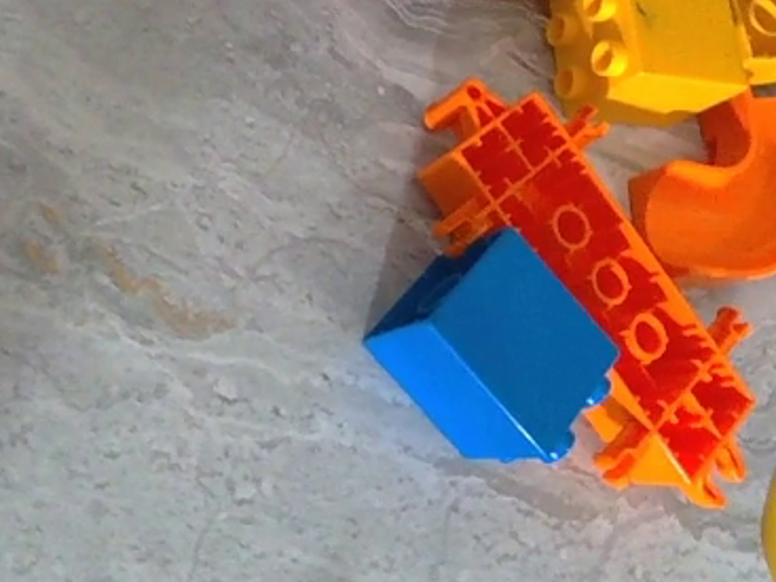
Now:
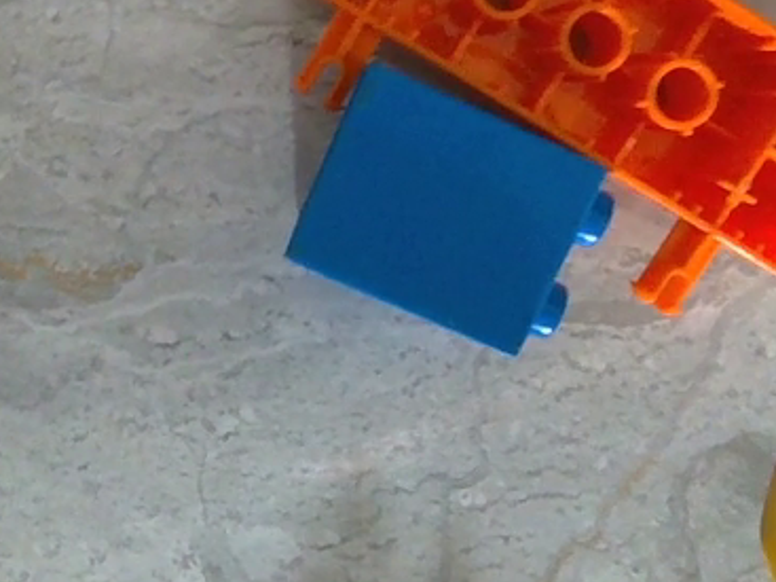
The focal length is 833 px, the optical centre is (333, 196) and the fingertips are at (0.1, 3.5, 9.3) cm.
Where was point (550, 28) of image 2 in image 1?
[588, 264]
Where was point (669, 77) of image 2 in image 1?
[640, 324]
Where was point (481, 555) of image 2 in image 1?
out of view
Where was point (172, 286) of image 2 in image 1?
[250, 352]
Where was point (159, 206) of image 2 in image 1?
[267, 285]
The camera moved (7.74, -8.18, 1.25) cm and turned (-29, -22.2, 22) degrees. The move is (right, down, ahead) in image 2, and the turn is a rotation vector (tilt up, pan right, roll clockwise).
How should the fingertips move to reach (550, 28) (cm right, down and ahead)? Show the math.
Same point in image 1: (588, 264)
Lens distortion: small
With the camera's turn undone = (588, 264) rotated by (29, 22.2, -22) degrees = (996, -450)
Parallax in y = -450 - 28 = -478 px
Pixels from centre = -450 - 196 = -646 px
Depth = (focal length · move down - pixels from centre · move ahead) / parallax = (833 · (-8.18) - (-646) · 1.25) / (-478) = (-6813.94 - (-807.5)) / (-478) = -6006.44 / (-478) = 12.6 cm
Right of the camera = (x - centre x) · depth / focal length = (550 - 333) · 12.6 / 833 = 3.3 cm
Down from the camera = (y - centre y) · depth / focal length = (28 - 196) · 12.6 / 833 = -2.5 cm
From the fingertips = (right, down, depth) - fingertips = (3.3, -2.5, 12.6) - (0.1, 3.5, 9.3) = (3.2, -6.0, 3.3) cm
Between the fingers? no
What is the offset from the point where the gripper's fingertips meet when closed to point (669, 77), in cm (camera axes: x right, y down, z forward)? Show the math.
Same point in image 1: (640, 324)
Lens distortion: small
With the camera's turn undone = (640, 324) rotated by (29, 22.2, -22) degrees = (1098, -400)
Parallax in y = -400 - 77 = -477 px
Pixels from centre = -400 - 196 = -596 px
Depth = (focal length · move down - pixels from centre · move ahead) / parallax = (833 · (-8.18) - (-596) · 1.25) / (-477) = (-6813.94 - (-745)) / (-477) = -6068.94 / (-477) = 12.7 cm
Right of the camera = (x - centre x) · depth / focal length = (669 - 333) · 12.7 / 833 = 5.1 cm
Down from the camera = (y - centre y) · depth / focal length = (77 - 196) · 12.7 / 833 = -1.8 cm
From the fingertips = (right, down, depth) - fingertips = (5.1, -1.8, 12.7) - (0.1, 3.5, 9.3) = (5.0, -5.3, 3.4) cm
Between the fingers? no
